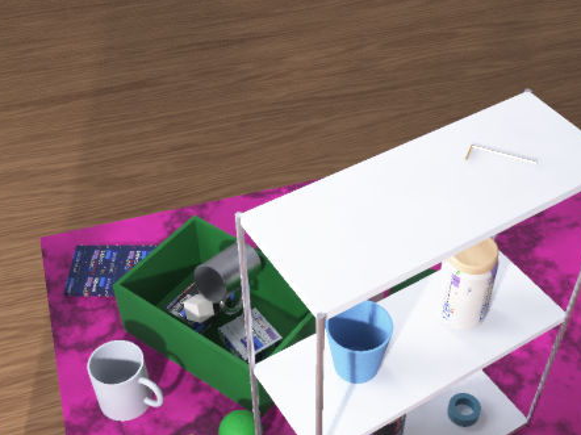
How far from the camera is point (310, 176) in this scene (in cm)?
297.5

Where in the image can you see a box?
[262, 341]

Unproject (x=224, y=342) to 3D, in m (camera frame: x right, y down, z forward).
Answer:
(-0.113, 0.212, 1.410)

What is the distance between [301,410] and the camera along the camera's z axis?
39.24 inches

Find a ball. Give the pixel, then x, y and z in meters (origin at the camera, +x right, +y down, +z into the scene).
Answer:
(238, 433), at (-0.077, 0.320, 1.223)

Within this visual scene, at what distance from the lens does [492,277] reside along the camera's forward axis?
1011 mm

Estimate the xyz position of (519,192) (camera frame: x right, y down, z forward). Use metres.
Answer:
(0.243, -0.026, 0.871)

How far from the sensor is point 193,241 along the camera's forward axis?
148.6 cm

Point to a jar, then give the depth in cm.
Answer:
[467, 285], 100.8 cm

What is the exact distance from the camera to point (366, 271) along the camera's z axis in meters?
0.797

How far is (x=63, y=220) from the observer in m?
2.840

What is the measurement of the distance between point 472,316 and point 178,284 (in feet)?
2.066

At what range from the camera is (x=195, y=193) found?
2.922 meters

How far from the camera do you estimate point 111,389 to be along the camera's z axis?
125.0cm
